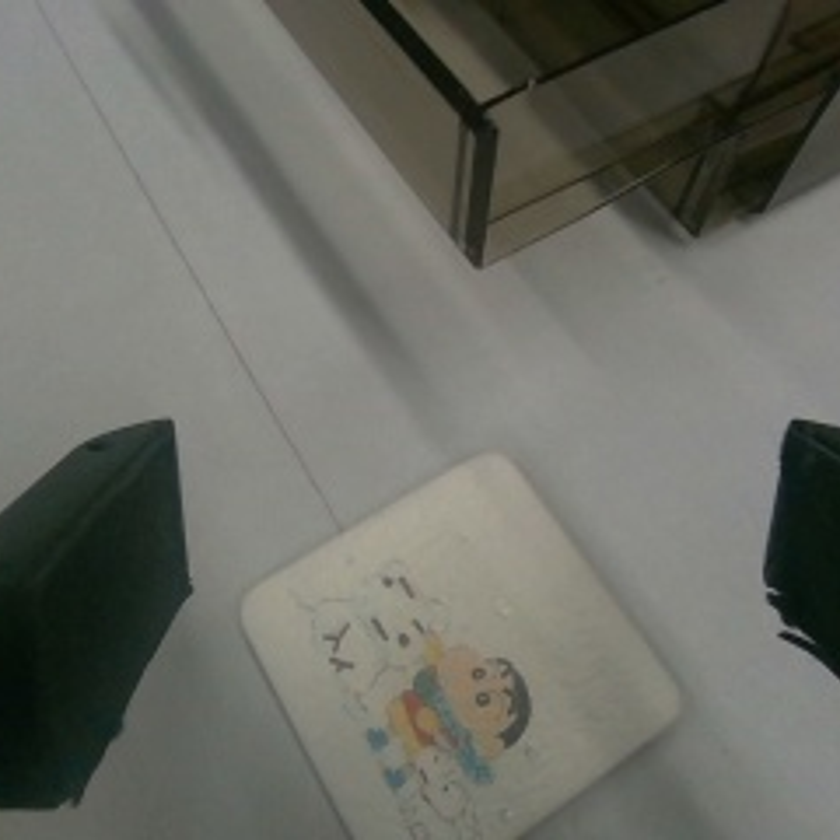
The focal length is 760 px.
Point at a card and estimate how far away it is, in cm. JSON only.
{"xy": [474, 687], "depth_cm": 12.7}
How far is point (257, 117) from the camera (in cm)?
19.0
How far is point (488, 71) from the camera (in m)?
0.192
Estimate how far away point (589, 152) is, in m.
0.118
